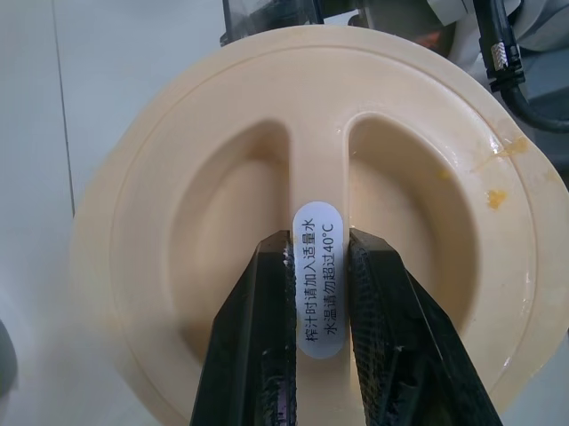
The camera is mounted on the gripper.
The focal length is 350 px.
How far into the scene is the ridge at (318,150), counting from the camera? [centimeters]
about 9.5 cm

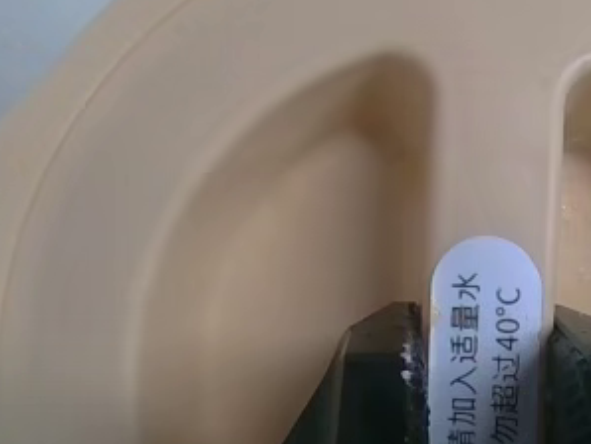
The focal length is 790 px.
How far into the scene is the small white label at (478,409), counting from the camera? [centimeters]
about 8.6 cm

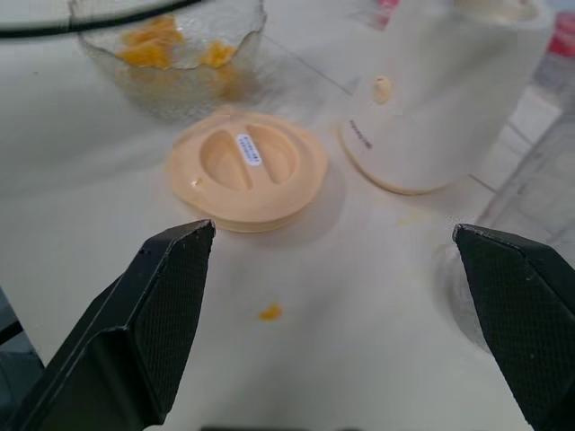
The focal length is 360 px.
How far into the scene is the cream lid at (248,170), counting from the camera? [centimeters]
about 29.5 cm

